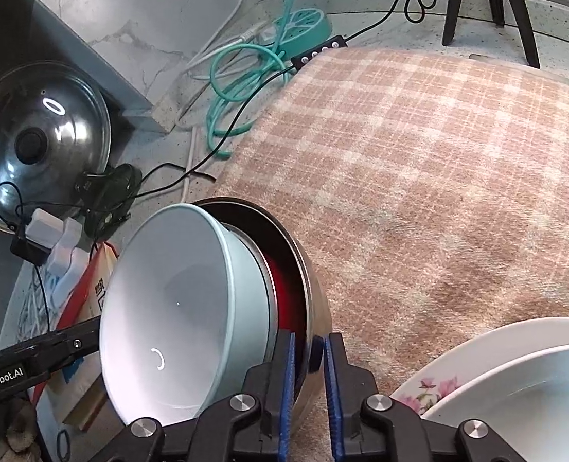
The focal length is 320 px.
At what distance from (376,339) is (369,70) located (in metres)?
0.243

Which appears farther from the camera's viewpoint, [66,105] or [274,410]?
[66,105]

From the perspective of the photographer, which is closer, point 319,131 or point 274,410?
point 274,410

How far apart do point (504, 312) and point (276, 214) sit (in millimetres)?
173

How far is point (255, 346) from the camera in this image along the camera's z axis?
0.109m

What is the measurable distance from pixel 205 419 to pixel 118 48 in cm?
48.4

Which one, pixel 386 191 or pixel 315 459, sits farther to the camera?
pixel 386 191

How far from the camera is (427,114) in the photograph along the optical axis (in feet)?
0.714

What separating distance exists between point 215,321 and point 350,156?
0.527ft

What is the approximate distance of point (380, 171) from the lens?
21.5 centimetres

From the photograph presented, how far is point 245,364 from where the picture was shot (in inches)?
4.08

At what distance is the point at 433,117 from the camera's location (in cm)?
21.4

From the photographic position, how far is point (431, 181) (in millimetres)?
192

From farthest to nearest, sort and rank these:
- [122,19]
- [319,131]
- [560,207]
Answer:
[122,19] → [319,131] → [560,207]

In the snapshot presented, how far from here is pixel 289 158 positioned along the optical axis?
0.261 meters

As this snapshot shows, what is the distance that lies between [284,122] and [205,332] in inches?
8.38

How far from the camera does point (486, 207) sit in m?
0.165

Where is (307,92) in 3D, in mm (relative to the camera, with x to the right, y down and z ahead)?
(21, -137, 292)

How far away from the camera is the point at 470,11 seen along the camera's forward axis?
0.941 ft

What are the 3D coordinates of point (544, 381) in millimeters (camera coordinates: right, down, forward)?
(103, 58, 84)

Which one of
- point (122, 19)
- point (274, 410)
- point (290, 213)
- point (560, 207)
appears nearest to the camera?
point (274, 410)

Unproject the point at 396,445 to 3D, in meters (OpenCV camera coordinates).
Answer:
(0.025, 0.048, 0.056)

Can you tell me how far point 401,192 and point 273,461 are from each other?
0.589ft
